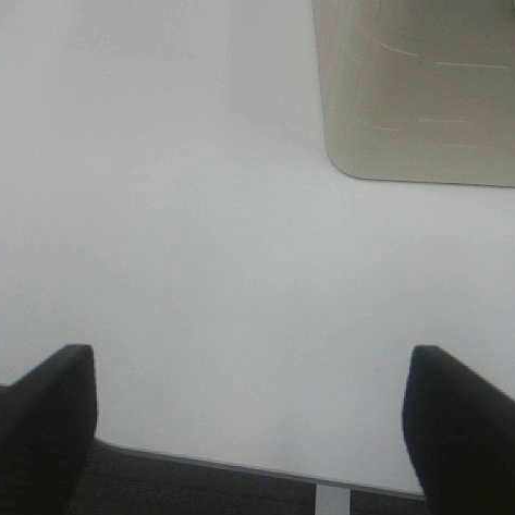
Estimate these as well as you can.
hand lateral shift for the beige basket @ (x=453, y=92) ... right: 5.6 inches
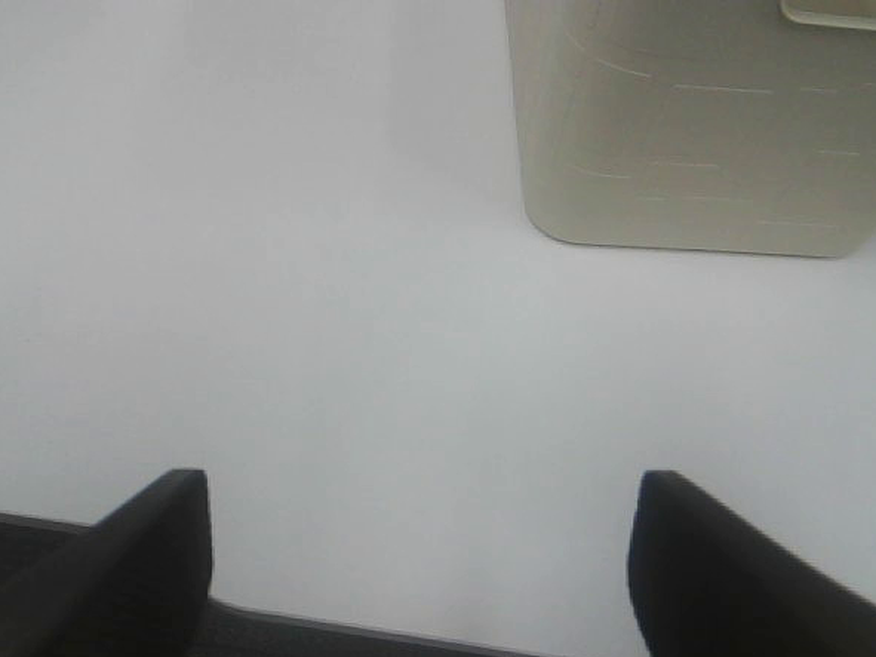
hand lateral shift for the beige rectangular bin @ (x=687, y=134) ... right: 5.5 inches
